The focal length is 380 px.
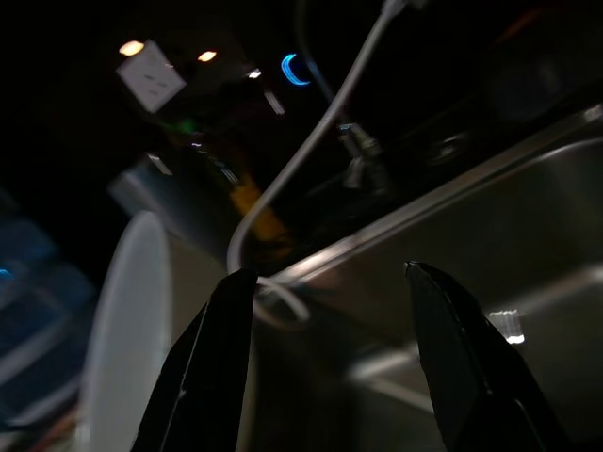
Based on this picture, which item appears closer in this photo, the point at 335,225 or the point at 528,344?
the point at 528,344

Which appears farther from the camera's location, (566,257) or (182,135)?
(182,135)

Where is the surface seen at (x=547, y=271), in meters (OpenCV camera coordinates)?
(0.310, 0.068, 0.466)

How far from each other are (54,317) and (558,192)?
0.754 metres

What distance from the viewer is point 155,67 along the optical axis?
590 millimetres

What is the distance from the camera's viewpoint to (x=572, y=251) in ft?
1.477

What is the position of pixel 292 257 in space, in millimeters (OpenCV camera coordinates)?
(-12, 61, 574)

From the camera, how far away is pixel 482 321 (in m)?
0.079

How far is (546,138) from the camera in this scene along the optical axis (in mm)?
437

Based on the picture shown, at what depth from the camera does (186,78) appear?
58.9 centimetres

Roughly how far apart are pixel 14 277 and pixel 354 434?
0.571 metres

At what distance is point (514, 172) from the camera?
442 millimetres

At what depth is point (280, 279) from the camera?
55.7 centimetres

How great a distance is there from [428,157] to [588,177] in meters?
0.184

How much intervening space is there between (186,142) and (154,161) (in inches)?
2.53

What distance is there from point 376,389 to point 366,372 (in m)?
0.028

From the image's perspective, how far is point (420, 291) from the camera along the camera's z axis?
95 millimetres

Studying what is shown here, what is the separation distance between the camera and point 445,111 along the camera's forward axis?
541 mm

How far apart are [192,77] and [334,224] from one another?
317 mm

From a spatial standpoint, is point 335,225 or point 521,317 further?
point 335,225

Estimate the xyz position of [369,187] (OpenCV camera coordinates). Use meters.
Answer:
(0.101, -0.043, 0.547)
